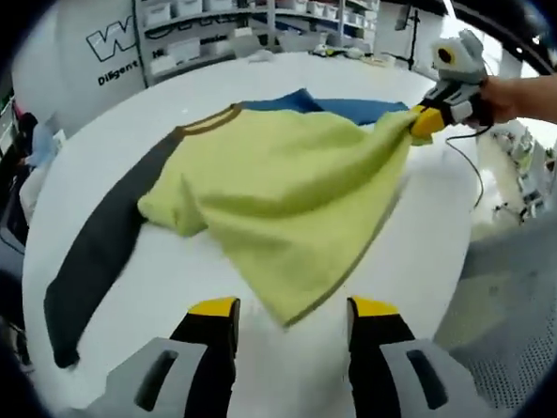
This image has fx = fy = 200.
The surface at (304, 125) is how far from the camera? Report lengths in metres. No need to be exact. 0.27 m
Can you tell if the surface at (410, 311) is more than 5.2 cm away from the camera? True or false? true
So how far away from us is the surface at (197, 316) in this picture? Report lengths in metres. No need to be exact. 0.08 m
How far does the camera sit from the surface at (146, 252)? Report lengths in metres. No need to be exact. 0.16 m
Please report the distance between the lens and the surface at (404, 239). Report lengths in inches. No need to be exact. 7 in
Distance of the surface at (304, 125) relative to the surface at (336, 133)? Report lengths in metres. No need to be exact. 0.06 m
